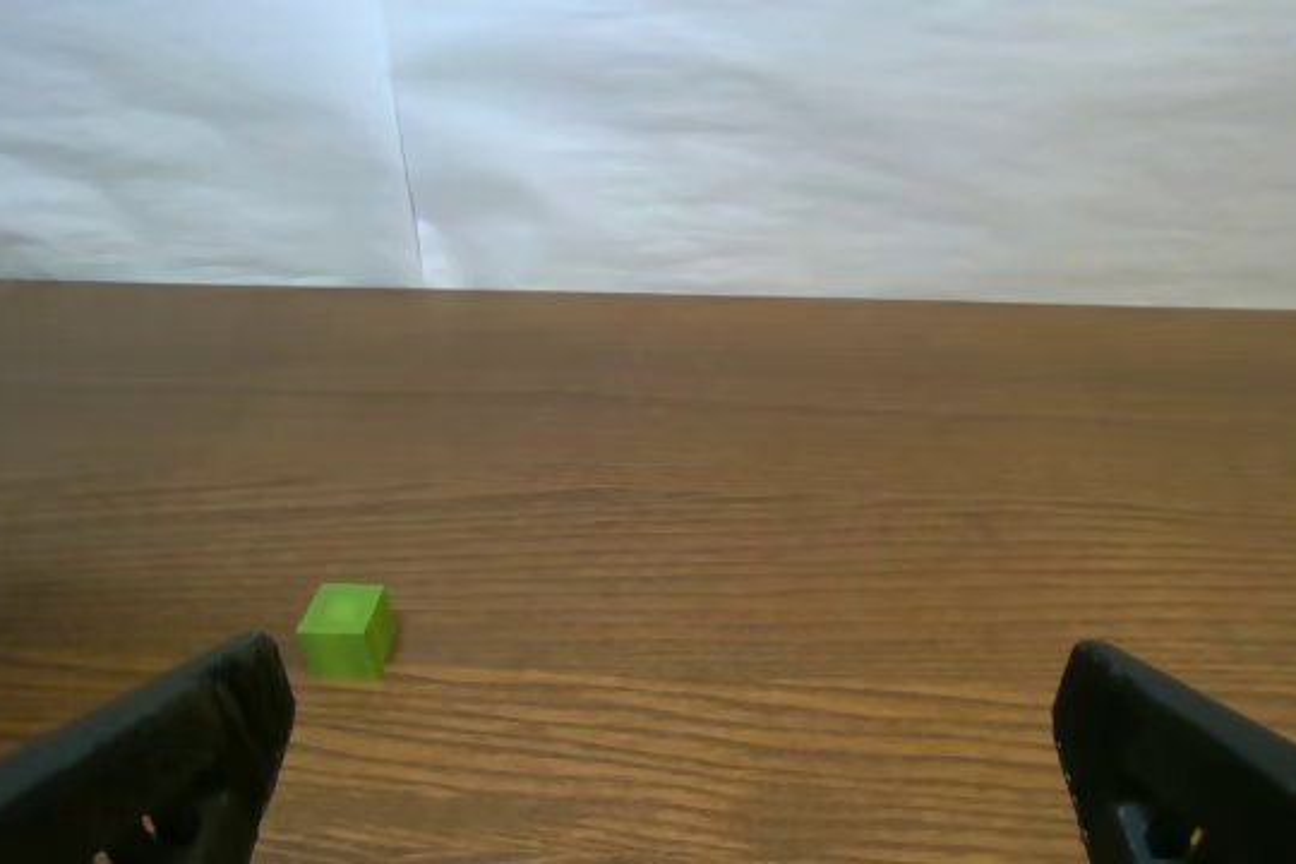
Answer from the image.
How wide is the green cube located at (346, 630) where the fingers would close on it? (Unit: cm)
3.8 cm.
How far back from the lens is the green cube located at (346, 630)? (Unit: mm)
295 mm.
